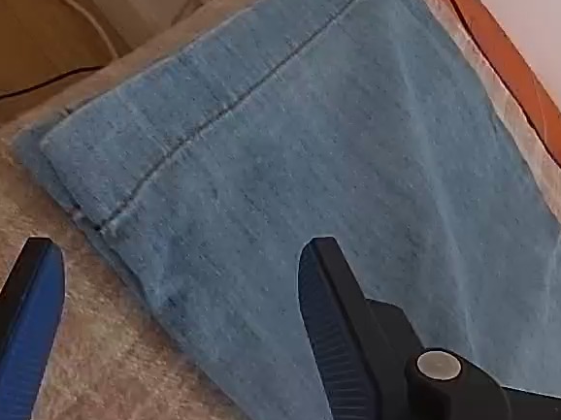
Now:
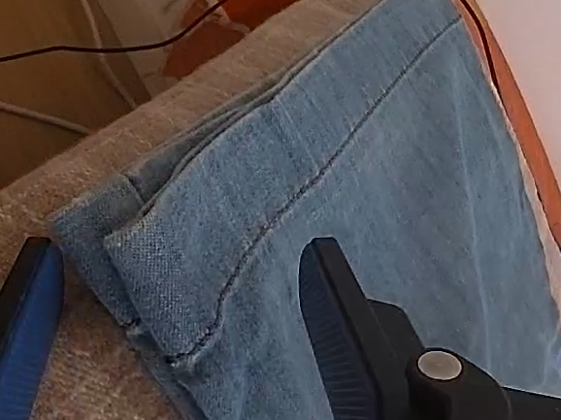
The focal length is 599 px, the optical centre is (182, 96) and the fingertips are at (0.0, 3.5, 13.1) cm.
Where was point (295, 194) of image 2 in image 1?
[214, 115]
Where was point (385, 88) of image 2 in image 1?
[312, 33]
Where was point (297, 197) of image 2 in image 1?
[216, 118]
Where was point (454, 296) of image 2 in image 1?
[403, 200]
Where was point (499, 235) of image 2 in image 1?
[469, 156]
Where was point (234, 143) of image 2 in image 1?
[151, 79]
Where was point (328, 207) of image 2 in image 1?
[251, 126]
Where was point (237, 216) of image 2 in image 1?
[155, 130]
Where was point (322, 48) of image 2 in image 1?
[245, 7]
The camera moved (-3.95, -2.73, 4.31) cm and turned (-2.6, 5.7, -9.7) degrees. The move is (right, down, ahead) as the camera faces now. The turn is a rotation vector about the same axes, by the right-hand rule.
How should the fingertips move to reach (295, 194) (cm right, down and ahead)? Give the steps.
In image 1: (214, 115)
Lens distortion: small
Corrected for the turn = (214, 115) rotated by (2.6, -5.7, 9.7) degrees = (153, 88)
Parallax in x = 153 - 295 = -142 px
Pixels from centre = 153 - 182 = -29 px
Depth = (focal length · move right - pixels from centre · move ahead) / parallax = (599 · (-3.95) - (-29) · 4.31) / (-142) = (-2366.05 - (-124.99)) / (-142) = -2241.06 / (-142) = 15.8 cm
Right of the camera = (x - centre x) · depth / focal length = (295 - 182) · 15.8 / 599 = 3.0 cm
Down from the camera = (y - centre y) · depth / focal length = (194 - 96) · 15.8 / 599 = 2.6 cm
Offset = (right, down, depth) - fingertips = (3.0, 2.6, 15.8) - (0.0, 3.5, 13.1) = (3.0, -0.9, 2.7) cm
Is that point where the fingertips would close? no
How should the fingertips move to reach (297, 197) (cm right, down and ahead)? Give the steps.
In image 1: (216, 118)
Lens distortion: small
Corrected for the turn = (216, 118) rotated by (2.6, -5.7, 9.7) degrees = (155, 91)
Parallax in x = 155 - 297 = -142 px
Pixels from centre = 155 - 182 = -27 px
Depth = (focal length · move right - pixels from centre · move ahead) / parallax = (599 · (-3.95) - (-27) · 4.31) / (-142) = (-2366.05 - (-116.37)) / (-142) = -2249.68 / (-142) = 15.8 cm
Right of the camera = (x - centre x) · depth / focal length = (297 - 182) · 15.8 / 599 = 3.0 cm
Down from the camera = (y - centre y) · depth / focal length = (197 - 96) · 15.8 / 599 = 2.7 cm
Offset = (right, down, depth) - fingertips = (3.0, 2.7, 15.8) - (0.0, 3.5, 13.1) = (3.0, -0.8, 2.7) cm
Is that point where the fingertips would close? no
